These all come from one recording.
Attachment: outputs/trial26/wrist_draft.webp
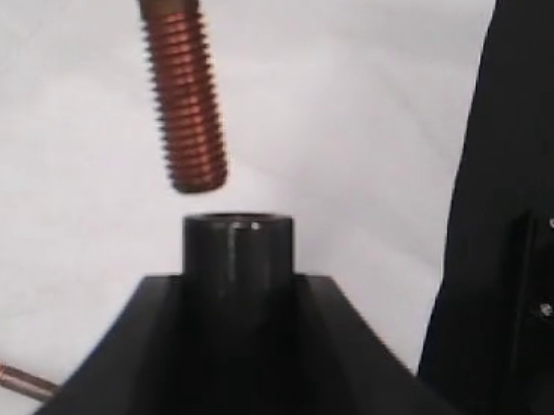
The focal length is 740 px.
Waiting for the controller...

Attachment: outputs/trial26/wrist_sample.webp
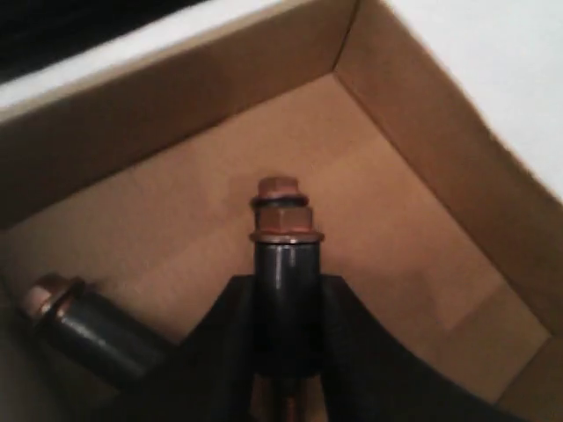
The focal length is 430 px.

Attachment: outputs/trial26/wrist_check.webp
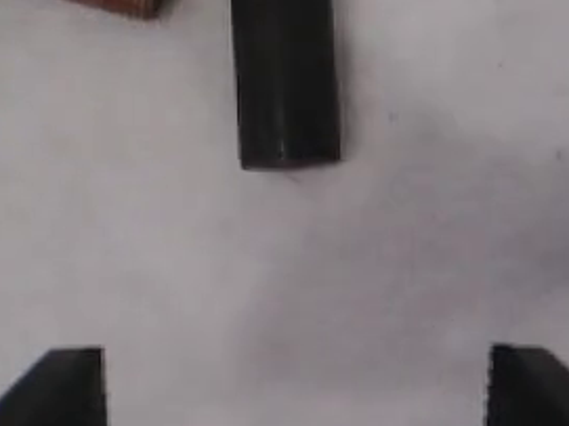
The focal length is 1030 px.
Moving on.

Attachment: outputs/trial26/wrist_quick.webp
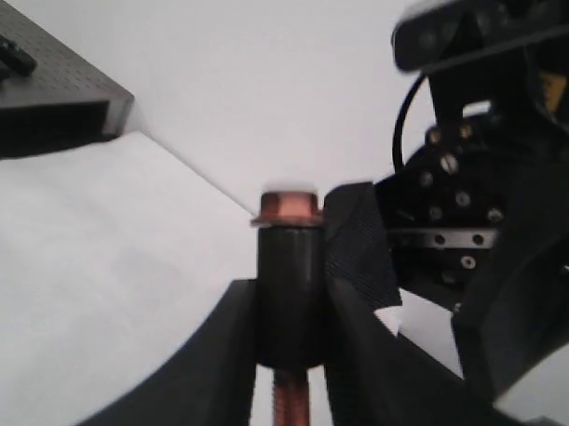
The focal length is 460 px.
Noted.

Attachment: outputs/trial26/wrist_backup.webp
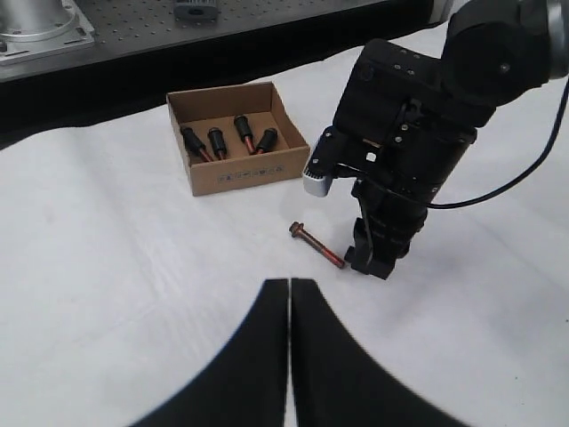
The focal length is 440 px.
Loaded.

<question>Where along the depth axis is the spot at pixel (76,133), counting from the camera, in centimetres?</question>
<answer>57.6</answer>
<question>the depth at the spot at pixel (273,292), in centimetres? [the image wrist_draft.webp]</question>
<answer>11.1</answer>
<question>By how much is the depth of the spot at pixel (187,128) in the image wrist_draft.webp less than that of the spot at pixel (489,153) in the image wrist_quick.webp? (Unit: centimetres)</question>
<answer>6.2</answer>
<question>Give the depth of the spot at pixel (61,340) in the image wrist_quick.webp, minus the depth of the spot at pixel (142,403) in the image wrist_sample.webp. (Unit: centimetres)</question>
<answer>39.0</answer>
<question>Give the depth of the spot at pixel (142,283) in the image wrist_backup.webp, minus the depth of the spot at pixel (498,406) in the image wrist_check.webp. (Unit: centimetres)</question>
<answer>33.4</answer>
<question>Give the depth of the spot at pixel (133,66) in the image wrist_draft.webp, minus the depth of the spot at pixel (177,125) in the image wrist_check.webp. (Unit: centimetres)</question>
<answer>27.5</answer>
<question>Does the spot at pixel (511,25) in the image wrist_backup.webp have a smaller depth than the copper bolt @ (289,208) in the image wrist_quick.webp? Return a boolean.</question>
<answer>False</answer>
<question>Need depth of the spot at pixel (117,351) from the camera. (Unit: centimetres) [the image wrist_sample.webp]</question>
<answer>11.6</answer>
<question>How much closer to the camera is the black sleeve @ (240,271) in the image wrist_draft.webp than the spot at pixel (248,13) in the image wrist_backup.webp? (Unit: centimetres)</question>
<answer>62.0</answer>
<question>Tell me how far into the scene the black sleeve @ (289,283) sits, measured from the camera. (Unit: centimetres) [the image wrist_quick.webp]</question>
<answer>11.0</answer>
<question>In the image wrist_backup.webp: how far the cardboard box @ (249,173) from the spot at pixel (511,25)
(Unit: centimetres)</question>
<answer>33.6</answer>
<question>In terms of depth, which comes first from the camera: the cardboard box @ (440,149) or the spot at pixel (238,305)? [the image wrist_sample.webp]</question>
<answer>spot at pixel (238,305)</answer>
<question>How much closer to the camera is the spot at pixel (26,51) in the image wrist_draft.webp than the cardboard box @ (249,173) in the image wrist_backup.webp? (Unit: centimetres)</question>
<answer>10.0</answer>
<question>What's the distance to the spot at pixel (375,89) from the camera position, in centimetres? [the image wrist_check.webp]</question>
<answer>18.0</answer>
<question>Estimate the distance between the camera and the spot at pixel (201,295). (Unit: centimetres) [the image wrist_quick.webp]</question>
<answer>59.4</answer>
